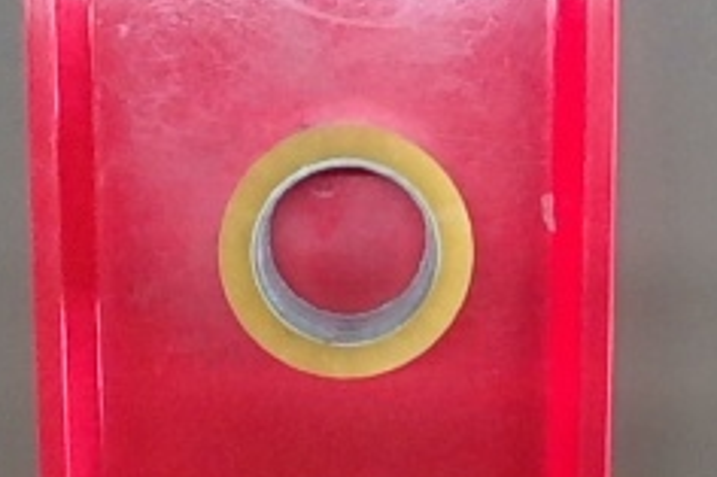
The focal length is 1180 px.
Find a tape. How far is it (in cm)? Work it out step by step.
Pixel: (335, 344)
Endpoints: (220, 252), (472, 252)
Span in the image = 472 - 220 = 252 px
Actual span ≈ 11.0 cm
Distance from the camera = focal length × actual span / span in the image = 1180 × 11.0 / 252 = 51.5 cm
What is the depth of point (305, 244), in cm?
56.6
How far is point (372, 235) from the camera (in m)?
0.565
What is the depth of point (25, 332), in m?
0.573
